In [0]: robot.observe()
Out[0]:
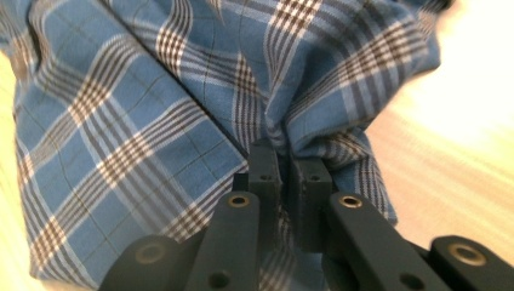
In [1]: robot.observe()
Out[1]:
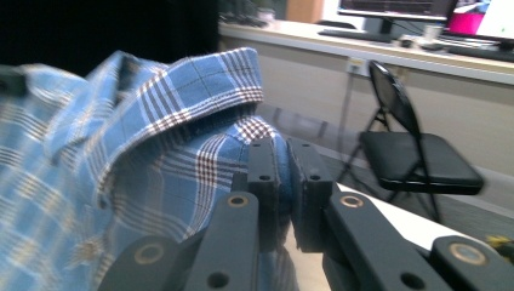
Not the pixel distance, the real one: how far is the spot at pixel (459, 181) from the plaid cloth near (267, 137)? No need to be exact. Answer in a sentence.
A string stretched from the spot at pixel (459, 181) to the plaid cloth near (267, 137) would measure 114 cm.
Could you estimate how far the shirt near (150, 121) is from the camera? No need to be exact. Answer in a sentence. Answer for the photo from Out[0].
The camera sees the shirt near (150, 121) at a depth of 12 cm.
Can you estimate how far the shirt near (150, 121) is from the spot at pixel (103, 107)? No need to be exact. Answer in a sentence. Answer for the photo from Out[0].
The spot at pixel (103, 107) and the shirt near (150, 121) are 3 cm apart.
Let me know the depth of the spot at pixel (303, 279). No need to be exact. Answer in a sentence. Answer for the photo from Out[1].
The z-distance from the camera to the spot at pixel (303, 279) is 38 cm.
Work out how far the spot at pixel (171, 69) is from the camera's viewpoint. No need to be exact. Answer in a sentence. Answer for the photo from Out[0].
The estimated depth of the spot at pixel (171, 69) from the camera is 13 cm.
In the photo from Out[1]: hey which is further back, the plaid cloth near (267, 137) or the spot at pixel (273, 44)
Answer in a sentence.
Ranking the plaid cloth near (267, 137) and the spot at pixel (273, 44) by depth, the farther comes out as the spot at pixel (273, 44).
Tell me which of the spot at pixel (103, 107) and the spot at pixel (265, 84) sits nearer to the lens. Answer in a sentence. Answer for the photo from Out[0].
Comparing how far the spot at pixel (103, 107) and the spot at pixel (265, 84) are from the camera, the nearer is the spot at pixel (265, 84).
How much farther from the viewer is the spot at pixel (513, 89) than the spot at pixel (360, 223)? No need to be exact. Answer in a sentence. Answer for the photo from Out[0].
Along the depth axis, the spot at pixel (513, 89) lies beyond the spot at pixel (360, 223) by 11 cm.
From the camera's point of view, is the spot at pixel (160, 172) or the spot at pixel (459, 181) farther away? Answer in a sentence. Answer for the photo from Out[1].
In terms of distance to the camera, between the spot at pixel (459, 181) and the spot at pixel (160, 172) the larger belongs to the spot at pixel (459, 181).
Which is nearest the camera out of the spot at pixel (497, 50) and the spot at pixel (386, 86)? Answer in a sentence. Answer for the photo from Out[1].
Looking at the spot at pixel (497, 50) and the spot at pixel (386, 86), the camera sits closer to the spot at pixel (386, 86).
